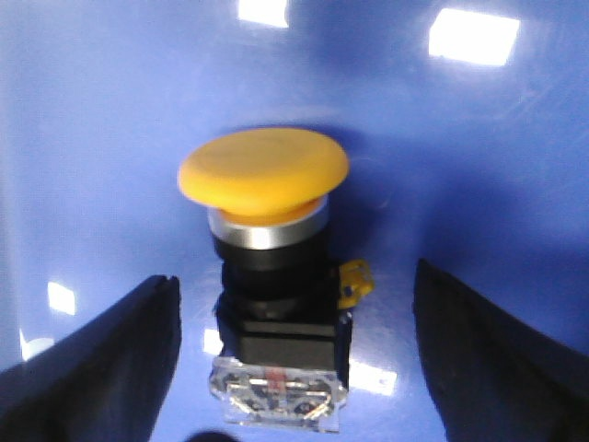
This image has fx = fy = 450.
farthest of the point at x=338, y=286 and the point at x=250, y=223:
the point at x=338, y=286
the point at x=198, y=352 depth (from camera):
16.4 centimeters
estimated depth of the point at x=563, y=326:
13.2 centimeters
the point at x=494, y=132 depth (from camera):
11.7 centimeters
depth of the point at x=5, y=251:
15.1 centimeters
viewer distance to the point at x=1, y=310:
15.7 centimeters
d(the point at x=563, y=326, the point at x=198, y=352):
11.9 centimeters
